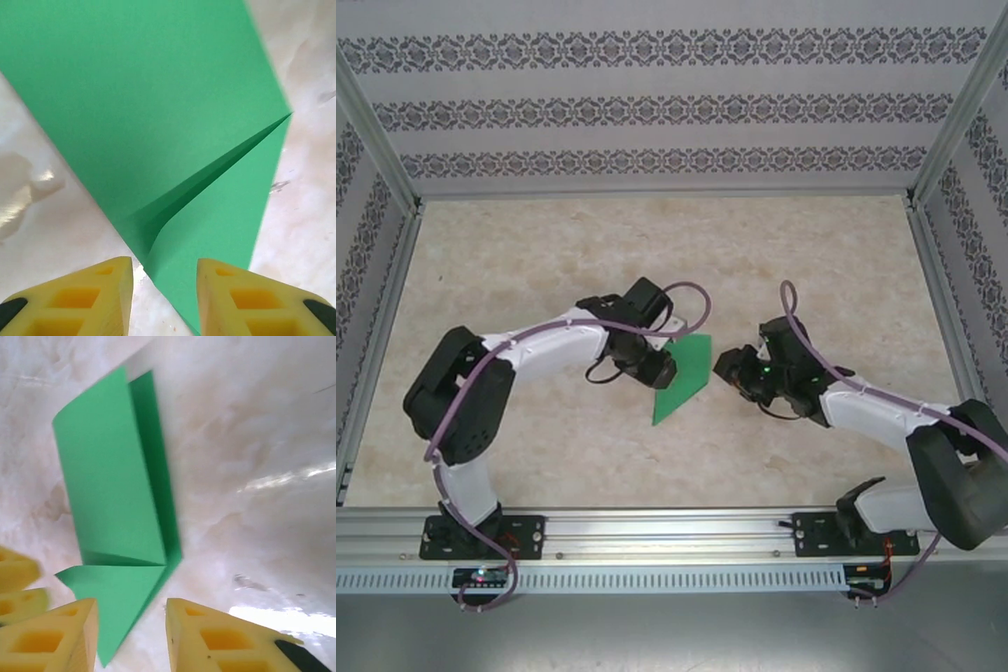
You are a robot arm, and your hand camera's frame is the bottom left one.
What lateral offset do the fingertips have to make up to be aligned with the sheet seen at [113, 490]?
0.011m left

In the approach direction, what's the distance between the fingertips and the sheet seen at [113, 490]?
approximately 0.084m

wrist cam: the sheet seen at [113, 490] above or below the jaws' center line, how far
0.010m up

